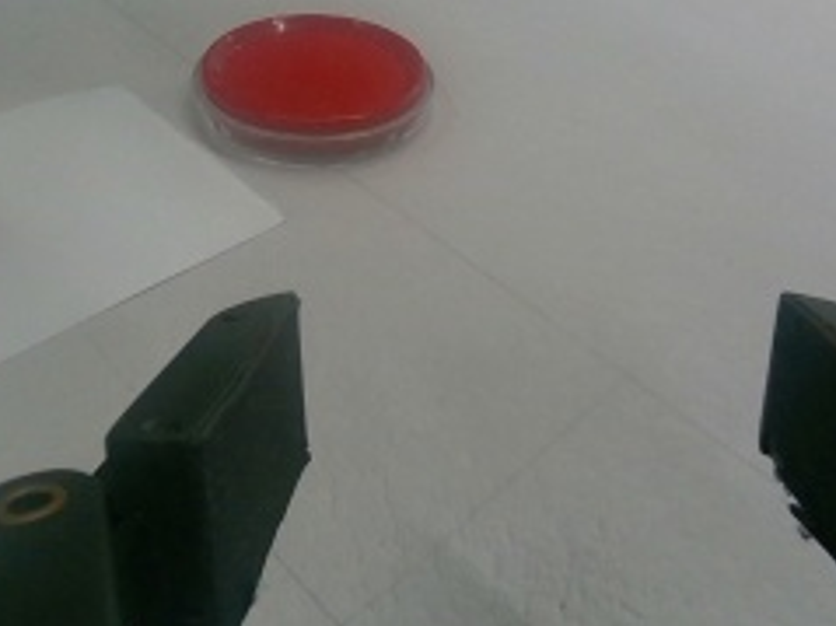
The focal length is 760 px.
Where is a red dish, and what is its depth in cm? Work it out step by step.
Position in the image: (316, 78)
Edge pixels: (197, 83), (431, 83)
Span in pixels = 431 - 197 = 234 px
Physical span ≈ 7.6 cm
Distance = focal length × physical span / span in pixels = 760 × 7.6 / 234 = 24.7 cm
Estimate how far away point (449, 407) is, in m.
0.179
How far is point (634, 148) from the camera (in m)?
0.265
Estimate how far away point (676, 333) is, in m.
0.203
